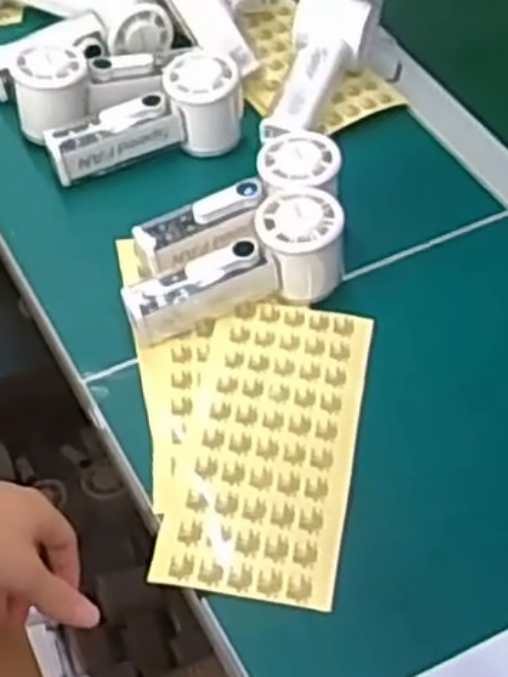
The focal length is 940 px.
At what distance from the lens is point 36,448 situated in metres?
1.056

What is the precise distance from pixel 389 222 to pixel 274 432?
25.6 centimetres

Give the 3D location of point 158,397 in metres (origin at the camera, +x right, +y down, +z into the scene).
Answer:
(-0.062, 0.039, 0.604)

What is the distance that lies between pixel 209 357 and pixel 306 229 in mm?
105

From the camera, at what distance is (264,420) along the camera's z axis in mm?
592

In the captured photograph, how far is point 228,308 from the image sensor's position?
25.92 inches

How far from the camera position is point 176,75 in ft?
2.425

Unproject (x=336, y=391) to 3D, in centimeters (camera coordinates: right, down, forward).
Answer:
(5.4, 3.5, 61.1)

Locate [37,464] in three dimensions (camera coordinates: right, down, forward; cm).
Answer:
(-24.4, 14.4, 105.5)

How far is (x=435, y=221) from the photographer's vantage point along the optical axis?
29.82 inches

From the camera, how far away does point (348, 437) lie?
0.586 metres

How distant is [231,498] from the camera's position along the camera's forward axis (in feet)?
1.817

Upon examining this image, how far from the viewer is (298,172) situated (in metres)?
0.666

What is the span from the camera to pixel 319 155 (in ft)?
2.206

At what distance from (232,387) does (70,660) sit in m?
0.454
